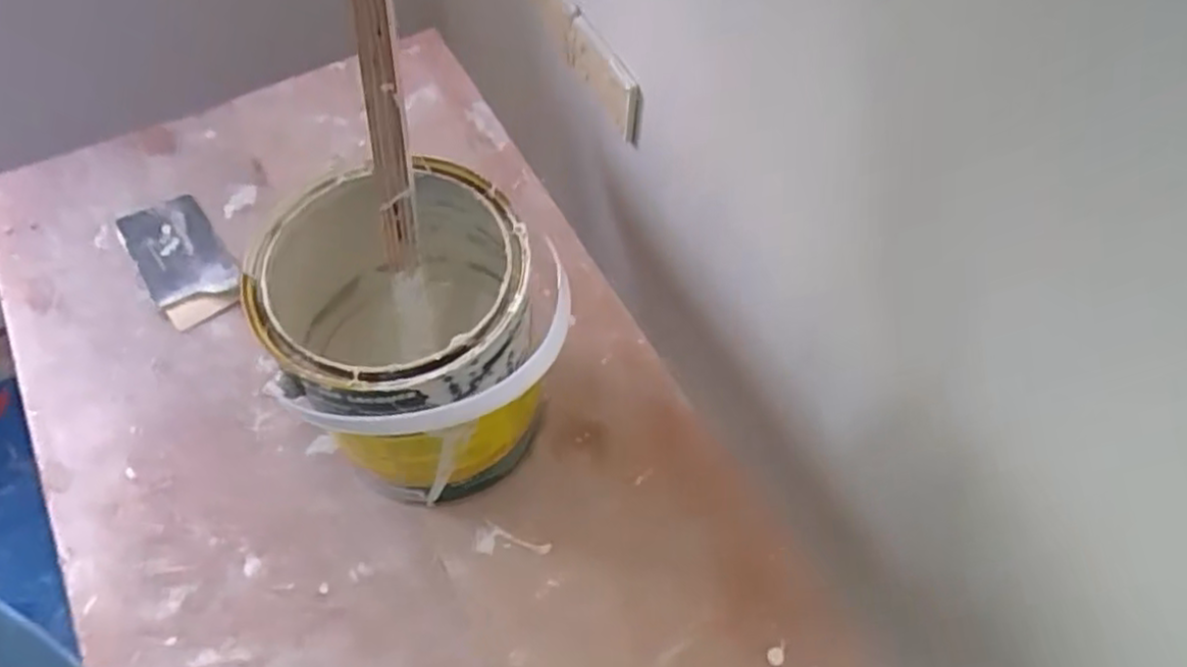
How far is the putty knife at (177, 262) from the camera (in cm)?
66.9
